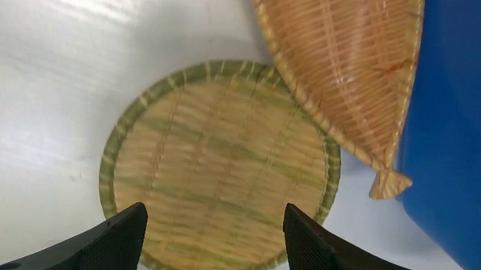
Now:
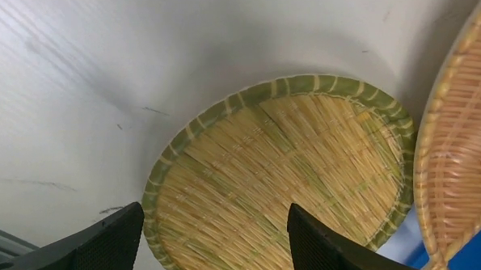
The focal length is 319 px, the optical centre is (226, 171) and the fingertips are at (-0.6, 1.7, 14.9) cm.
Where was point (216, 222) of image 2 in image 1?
[183, 221]
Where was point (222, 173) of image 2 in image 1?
[160, 179]
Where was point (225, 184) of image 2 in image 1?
[168, 187]
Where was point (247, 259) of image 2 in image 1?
[231, 242]
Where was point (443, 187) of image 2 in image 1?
[356, 105]
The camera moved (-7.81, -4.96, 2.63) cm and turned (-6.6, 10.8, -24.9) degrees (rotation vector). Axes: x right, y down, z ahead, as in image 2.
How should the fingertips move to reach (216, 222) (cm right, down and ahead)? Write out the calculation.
Same point in image 1: (183, 221)
Lens distortion: small
Corrected for the turn = (183, 221) rotated by (6.6, -10.8, 24.9) degrees = (112, 150)
Shift in x = 112 - 216 = -104 px
Pixels from centre = 112 - 226 = -114 px
Depth = (focal length * move right - pixels from centre * move ahead) / shift = (319 * (-7.81) - (-114) * 2.63) / (-104) = (-2491.39 - (-299.82)) / (-104) = -2191.57 / (-104) = 21.1 cm
Right of the camera = (x - centre x) * depth / focal length = (216 - 226) * 21.1 / 319 = -0.7 cm
Down from the camera = (y - centre y) * depth / focal length = (222 - 171) * 21.1 / 319 = 3.4 cm
From the fingertips = (right, down, depth) - fingertips = (-0.7, 3.4, 21.1) - (-0.6, 1.7, 14.9) = (-0.1, 1.7, 6.2) cm
Between the fingers? no
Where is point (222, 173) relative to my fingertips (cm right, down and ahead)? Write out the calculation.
Same point in image 1: (160, 179)
Lens distortion: small
Corrected for the turn = (160, 179) rotated by (6.6, -10.8, 24.9) degrees = (106, 99)
Shift in x = 106 - 222 = -116 px
Pixels from centre = 106 - 226 = -120 px
Depth = (focal length * move right - pixels from centre * move ahead) / shift = (319 * (-7.81) - (-120) * 2.63) / (-116) = (-2491.39 - (-315.6)) / (-116) = -2175.79 / (-116) = 18.8 cm
Right of the camera = (x - centre x) * depth / focal length = (222 - 226) * 18.8 / 319 = -0.2 cm
Down from the camera = (y - centre y) * depth / focal length = (173 - 171) * 18.8 / 319 = 0.1 cm
From the fingertips = (right, down, depth) - fingertips = (-0.2, 0.1, 18.8) - (-0.6, 1.7, 14.9) = (0.4, -1.6, 3.9) cm
Between the fingers? no
